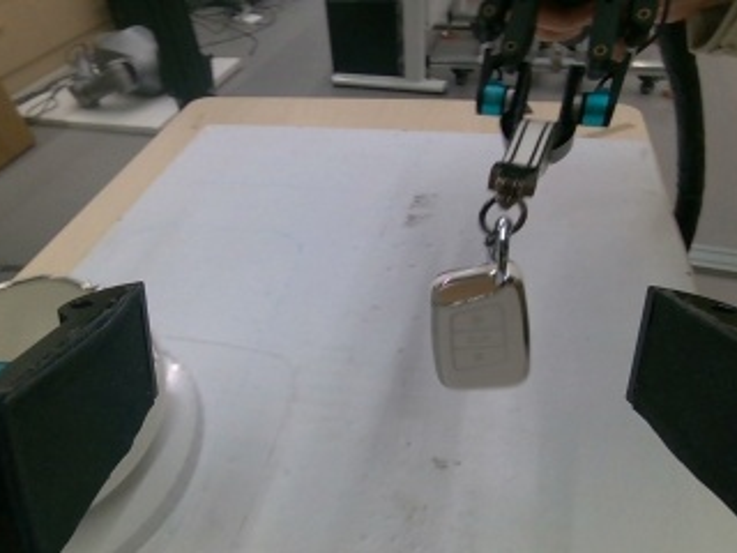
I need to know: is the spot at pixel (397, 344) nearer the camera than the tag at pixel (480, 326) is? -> no
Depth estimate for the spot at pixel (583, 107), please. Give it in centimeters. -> Somewhere near 23.7 cm.
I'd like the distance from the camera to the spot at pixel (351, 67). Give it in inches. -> It's 94.4 in away.
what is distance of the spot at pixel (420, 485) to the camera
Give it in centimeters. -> Its depth is about 28.1 cm.
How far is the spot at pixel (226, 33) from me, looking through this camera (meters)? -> Maybe 3.080 m.
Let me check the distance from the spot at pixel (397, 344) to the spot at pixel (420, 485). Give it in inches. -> Approximately 4.0 in.
